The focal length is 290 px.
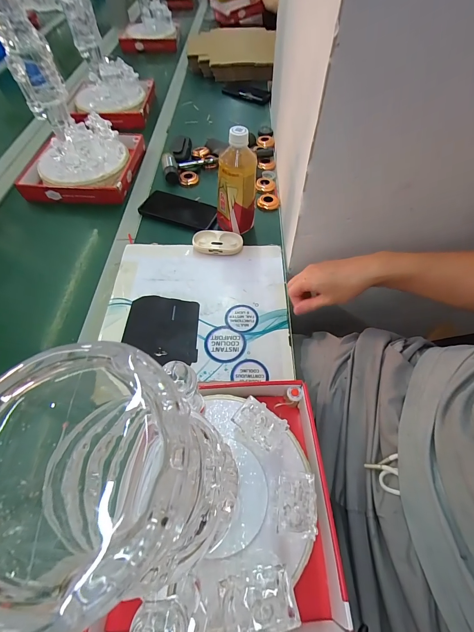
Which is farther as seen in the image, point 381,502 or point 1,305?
point 1,305

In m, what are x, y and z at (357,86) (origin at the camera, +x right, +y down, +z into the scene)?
(0.126, -0.241, 0.304)

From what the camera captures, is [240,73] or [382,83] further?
[240,73]

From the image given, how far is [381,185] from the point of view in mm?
403

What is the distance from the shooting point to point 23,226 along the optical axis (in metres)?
0.673

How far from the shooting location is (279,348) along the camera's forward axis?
0.455m

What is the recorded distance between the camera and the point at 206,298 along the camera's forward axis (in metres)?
0.505

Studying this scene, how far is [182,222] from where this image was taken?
23.74 inches

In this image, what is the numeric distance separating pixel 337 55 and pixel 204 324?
0.366 meters

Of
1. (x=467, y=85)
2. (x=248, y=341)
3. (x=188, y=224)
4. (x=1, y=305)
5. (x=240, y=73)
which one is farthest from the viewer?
(x=240, y=73)

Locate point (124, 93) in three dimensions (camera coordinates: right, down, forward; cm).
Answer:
(-33.1, -65.6, 85.3)

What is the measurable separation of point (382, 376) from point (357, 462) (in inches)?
4.22

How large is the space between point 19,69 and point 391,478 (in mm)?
848

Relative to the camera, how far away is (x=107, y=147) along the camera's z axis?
26.59 inches

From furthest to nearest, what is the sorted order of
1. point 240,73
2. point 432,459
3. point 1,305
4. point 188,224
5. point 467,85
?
point 240,73, point 1,305, point 188,224, point 467,85, point 432,459

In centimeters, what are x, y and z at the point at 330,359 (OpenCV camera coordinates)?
(13.6, 6.3, 41.9)

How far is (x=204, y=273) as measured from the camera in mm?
537

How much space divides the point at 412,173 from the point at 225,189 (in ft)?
0.938

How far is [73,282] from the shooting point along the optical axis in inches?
21.20

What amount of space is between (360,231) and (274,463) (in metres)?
0.364

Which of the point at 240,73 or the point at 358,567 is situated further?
the point at 240,73

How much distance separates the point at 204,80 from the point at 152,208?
2.495 ft

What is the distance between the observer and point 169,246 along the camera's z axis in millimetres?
575
